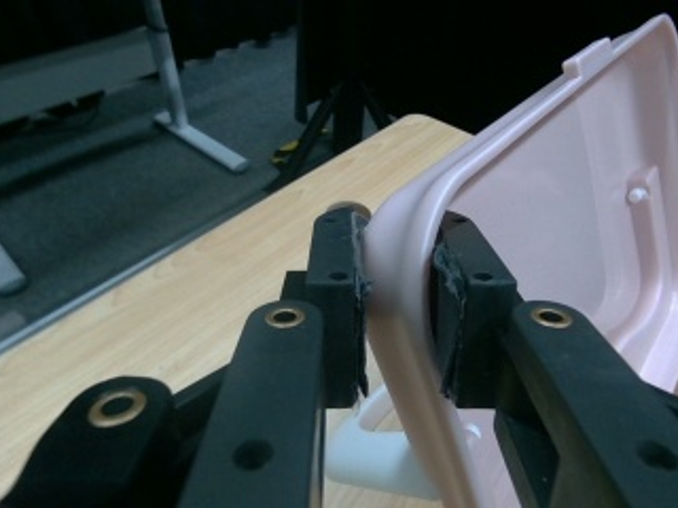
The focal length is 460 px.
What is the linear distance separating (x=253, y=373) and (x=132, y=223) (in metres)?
1.510

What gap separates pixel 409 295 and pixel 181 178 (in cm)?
162.7

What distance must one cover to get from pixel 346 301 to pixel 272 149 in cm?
173.5

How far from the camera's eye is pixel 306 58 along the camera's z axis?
1.366m

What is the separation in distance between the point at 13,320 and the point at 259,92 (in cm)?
135.2

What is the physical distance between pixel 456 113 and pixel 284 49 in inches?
58.62

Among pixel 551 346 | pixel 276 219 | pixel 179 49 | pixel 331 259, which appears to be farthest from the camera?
pixel 179 49

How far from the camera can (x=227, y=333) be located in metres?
0.381

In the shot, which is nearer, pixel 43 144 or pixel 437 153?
pixel 437 153

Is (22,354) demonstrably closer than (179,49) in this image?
Yes

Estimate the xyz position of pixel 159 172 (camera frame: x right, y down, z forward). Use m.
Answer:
(-0.622, -0.284, 1.622)

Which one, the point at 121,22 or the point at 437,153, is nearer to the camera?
the point at 437,153

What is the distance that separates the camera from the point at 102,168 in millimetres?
1624

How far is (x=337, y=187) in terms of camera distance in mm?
529

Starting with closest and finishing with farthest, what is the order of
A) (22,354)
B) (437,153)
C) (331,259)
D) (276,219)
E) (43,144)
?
(331,259) < (22,354) < (276,219) < (437,153) < (43,144)

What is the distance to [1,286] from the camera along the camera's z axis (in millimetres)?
1206

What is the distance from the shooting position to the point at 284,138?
5.914ft

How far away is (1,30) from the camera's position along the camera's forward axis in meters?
1.519

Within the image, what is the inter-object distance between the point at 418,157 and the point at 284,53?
2.045 meters

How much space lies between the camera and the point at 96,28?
1.724m

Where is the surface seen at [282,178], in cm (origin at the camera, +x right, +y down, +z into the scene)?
(-18.9, -25.5, 156.9)

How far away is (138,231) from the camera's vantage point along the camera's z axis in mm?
1411

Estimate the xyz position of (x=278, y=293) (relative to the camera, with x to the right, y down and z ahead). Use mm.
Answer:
(-54, 35, 414)
